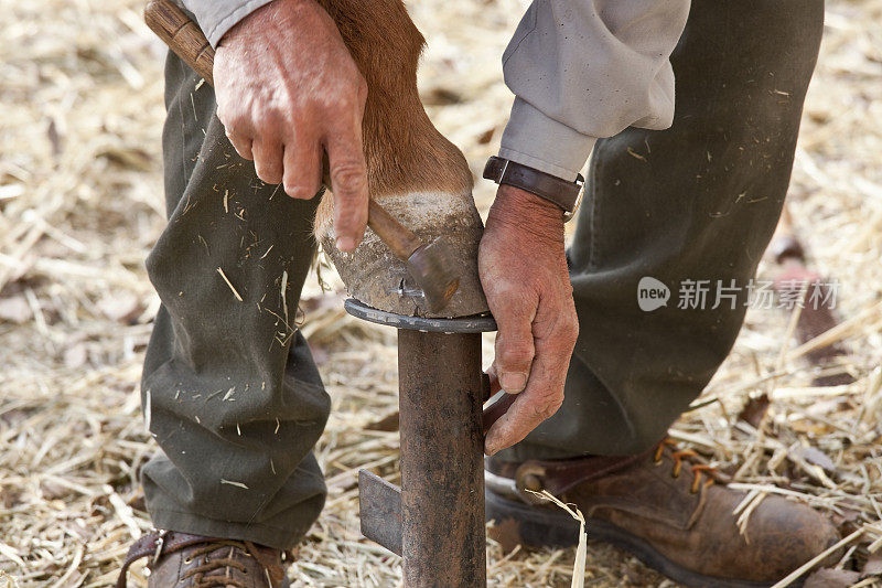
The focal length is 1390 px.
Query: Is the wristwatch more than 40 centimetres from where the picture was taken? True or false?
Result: True
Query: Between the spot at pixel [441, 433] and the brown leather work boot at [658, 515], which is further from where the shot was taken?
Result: brown leather work boot at [658, 515]
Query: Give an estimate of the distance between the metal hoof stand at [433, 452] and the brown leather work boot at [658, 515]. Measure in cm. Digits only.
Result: 37.1
